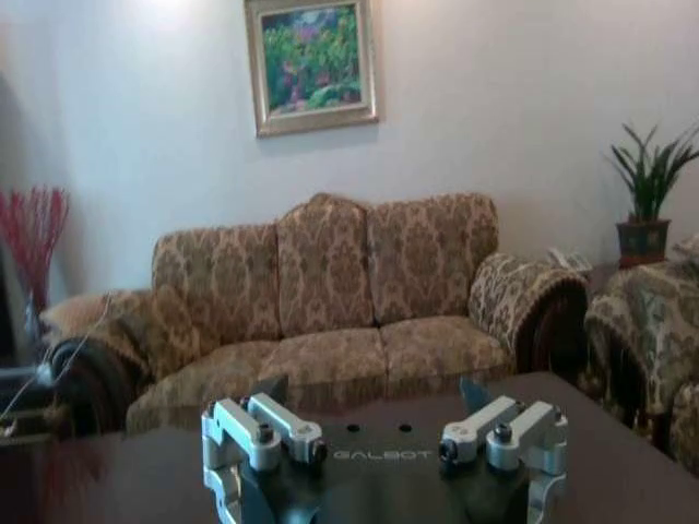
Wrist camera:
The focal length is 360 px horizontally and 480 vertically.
Give the depth of the spot at (224, 199) relative to the camera.
2.34 m
closer one? the spot at (21, 200) / the spot at (641, 381)
the spot at (641, 381)
Next: the spot at (46, 322) or the spot at (115, 259), which is closer to the camera?
the spot at (46, 322)
How far off is the spot at (641, 381) from the spot at (224, 199)?
2.26 m
